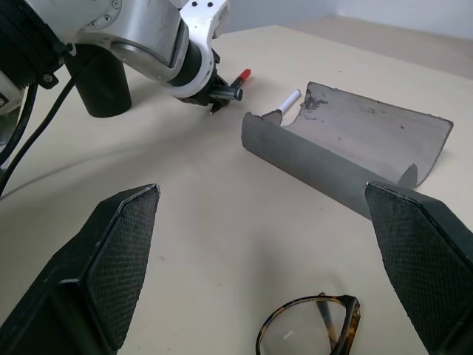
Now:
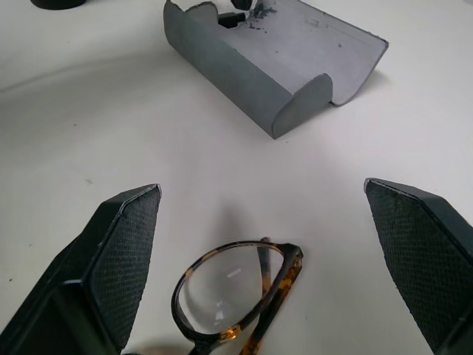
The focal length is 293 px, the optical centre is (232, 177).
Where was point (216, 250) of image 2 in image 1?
[283, 307]
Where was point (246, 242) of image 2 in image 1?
[307, 298]
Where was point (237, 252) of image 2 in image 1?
[300, 308]
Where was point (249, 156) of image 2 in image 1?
[292, 222]
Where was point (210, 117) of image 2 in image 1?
[251, 191]
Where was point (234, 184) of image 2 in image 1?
[285, 248]
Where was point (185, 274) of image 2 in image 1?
[260, 331]
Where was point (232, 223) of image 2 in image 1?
[290, 283]
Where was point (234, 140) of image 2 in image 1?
[276, 209]
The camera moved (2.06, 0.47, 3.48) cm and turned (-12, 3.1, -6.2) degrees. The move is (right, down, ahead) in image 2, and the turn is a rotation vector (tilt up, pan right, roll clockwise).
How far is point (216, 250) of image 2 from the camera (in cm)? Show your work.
In image 1: (283, 307)
Lens distortion: small
Corrected for the turn = (283, 307) rotated by (12, -3.1, 6.2) degrees = (254, 242)
Shift in x = 254 - 216 = 38 px
Pixels from centre = 254 - 232 = 22 px
Depth = (focal length × move right - pixels from centre × move ahead) / shift = (293 × 2.06 - 22 × 3.48) / 38 = (603.58 - 76.56) / 38 = 527.02 / 38 = 13.9 cm
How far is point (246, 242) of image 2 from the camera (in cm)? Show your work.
In image 1: (307, 298)
Lens distortion: small
Corrected for the turn = (307, 298) rotated by (12, -3.1, 6.2) degrees = (277, 236)
Shift in x = 277 - 246 = 31 px
Pixels from centre = 277 - 232 = 45 px
Depth = (focal length × move right - pixels from centre × move ahead) / shift = (293 × 2.06 - 45 × 3.48) / 31 = (603.58 - 156.6) / 31 = 446.98 / 31 = 14.4 cm
